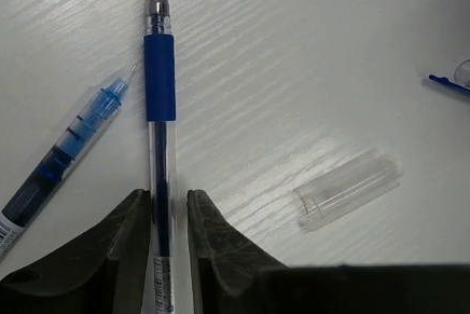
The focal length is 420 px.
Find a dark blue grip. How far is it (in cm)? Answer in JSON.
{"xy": [161, 98], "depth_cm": 14.2}
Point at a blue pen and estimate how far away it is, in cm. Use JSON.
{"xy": [159, 42], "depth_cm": 14.0}
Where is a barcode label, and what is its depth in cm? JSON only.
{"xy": [0, 235], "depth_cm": 13.5}
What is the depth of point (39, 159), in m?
0.142
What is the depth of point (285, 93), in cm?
15.8
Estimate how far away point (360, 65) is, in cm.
16.4
